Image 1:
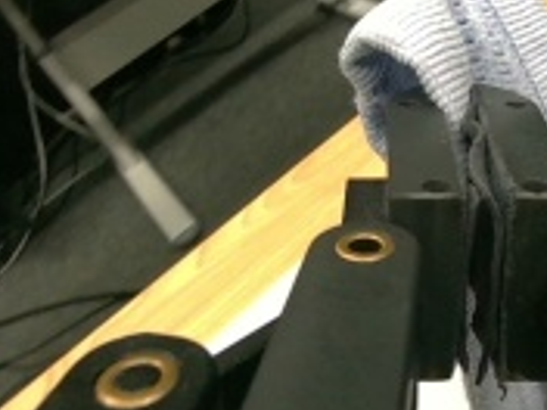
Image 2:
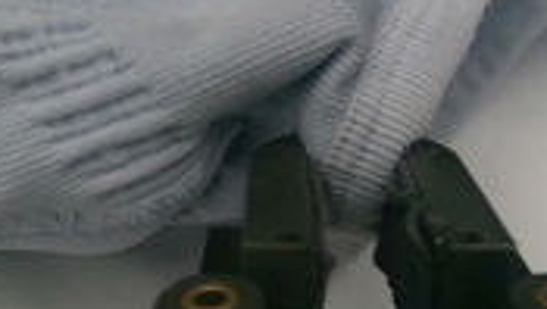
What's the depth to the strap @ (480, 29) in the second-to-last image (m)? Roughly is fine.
0.1 m.

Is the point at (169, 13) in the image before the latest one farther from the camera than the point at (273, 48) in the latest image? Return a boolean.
True

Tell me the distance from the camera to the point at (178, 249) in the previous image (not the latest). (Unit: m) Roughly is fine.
1.6 m.

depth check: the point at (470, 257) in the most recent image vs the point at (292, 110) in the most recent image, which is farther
The point at (292, 110) in the most recent image.

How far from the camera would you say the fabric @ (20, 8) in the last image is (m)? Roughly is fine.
0.1 m.

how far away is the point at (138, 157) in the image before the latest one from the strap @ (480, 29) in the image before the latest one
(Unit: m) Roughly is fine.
1.7 m.

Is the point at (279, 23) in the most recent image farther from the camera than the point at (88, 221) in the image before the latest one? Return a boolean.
False

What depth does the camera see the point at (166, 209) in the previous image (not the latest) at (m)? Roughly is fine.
1.6 m.

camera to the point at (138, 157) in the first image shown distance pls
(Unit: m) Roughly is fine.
1.8 m.

